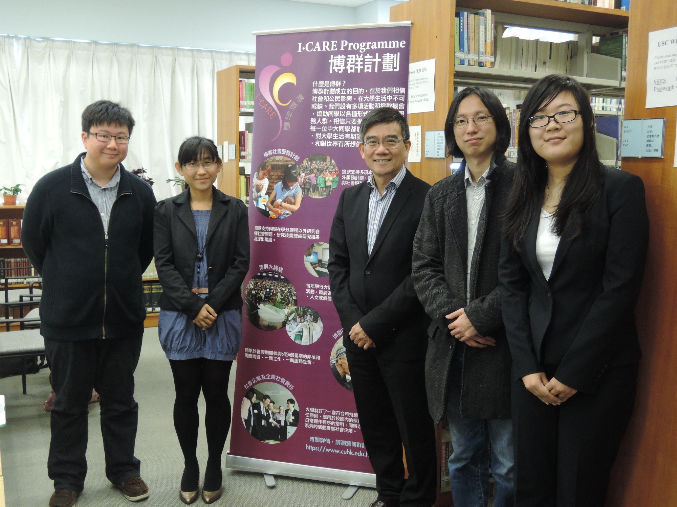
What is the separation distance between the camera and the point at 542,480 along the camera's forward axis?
1538mm

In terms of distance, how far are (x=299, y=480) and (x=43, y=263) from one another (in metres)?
1.64

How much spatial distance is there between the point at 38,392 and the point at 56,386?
1.87 metres

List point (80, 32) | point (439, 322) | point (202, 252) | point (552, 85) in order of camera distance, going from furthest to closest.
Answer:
1. point (80, 32)
2. point (202, 252)
3. point (439, 322)
4. point (552, 85)

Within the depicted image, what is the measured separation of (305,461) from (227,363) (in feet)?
2.31

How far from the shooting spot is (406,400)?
2.08m

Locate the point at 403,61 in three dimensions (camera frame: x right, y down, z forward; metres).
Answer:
(0.30, -0.89, 2.55)

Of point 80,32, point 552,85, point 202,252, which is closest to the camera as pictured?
point 552,85

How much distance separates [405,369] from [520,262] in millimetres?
666

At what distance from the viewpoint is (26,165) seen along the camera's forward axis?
5.97 m

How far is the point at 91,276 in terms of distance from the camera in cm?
242

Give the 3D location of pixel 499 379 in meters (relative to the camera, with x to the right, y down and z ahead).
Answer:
(0.51, 0.40, 1.75)

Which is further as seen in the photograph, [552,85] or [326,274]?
[326,274]

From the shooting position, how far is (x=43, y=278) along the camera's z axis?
2.45 metres

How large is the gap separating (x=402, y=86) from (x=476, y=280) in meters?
1.17

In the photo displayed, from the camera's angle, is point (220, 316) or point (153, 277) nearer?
point (220, 316)

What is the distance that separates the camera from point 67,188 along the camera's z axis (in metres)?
2.42

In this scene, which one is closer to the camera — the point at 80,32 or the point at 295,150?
the point at 295,150

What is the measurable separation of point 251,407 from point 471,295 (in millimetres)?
1496

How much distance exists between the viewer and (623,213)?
4.65 feet

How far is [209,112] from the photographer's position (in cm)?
676

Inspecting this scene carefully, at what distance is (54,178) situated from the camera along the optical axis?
2.42 meters

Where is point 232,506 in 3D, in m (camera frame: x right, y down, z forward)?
(-0.49, 1.18, 2.55)
